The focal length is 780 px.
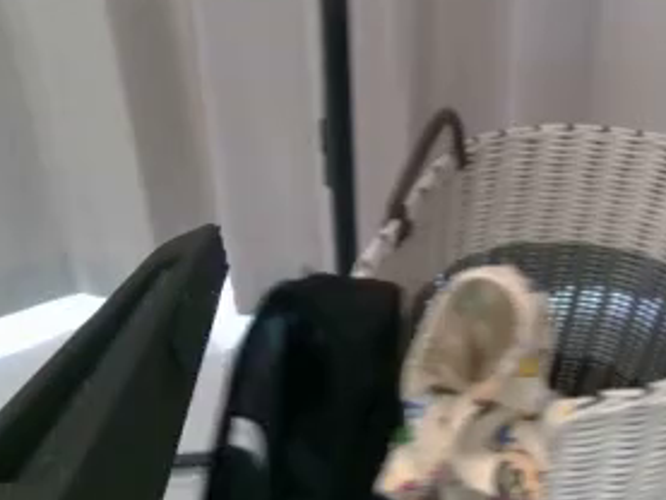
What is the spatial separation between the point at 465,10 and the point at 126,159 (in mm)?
483

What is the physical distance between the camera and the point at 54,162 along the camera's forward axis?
3.518ft

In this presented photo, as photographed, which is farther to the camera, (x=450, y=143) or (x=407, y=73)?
(x=407, y=73)

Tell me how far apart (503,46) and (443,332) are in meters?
0.667

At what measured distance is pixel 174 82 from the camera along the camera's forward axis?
1.023 metres

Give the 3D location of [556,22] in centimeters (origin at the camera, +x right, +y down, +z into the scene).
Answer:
(28.5, -29.1, 95.9)

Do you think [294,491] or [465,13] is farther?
[465,13]

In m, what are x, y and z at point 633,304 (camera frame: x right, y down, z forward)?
(0.352, 0.063, 0.867)

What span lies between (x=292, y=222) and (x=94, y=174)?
0.263 metres

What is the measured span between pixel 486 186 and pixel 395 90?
27.8 centimetres

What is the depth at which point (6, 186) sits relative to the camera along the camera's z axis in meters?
1.086

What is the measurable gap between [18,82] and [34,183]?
137 millimetres

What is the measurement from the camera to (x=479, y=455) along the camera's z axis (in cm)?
42.4

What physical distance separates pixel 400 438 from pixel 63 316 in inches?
33.88

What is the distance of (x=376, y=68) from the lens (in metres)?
0.988

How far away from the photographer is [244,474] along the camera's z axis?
1.606 feet

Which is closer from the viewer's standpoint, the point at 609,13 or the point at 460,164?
the point at 460,164

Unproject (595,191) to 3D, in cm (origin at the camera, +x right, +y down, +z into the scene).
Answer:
(28.6, -6.5, 81.6)

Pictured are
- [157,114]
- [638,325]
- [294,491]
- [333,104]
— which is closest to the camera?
[294,491]

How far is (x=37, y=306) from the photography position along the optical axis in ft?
3.858

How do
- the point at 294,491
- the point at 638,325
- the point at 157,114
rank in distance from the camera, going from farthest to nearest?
the point at 157,114, the point at 638,325, the point at 294,491

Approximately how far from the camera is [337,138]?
0.705m

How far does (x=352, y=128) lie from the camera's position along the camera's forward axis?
0.709 m
